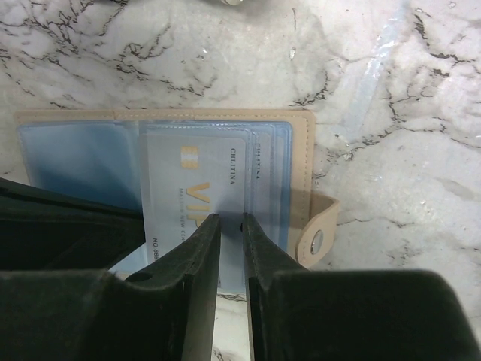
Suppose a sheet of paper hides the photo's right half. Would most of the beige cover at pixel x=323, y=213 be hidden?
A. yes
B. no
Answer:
A. yes
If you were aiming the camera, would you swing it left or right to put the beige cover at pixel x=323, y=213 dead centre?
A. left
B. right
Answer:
B. right
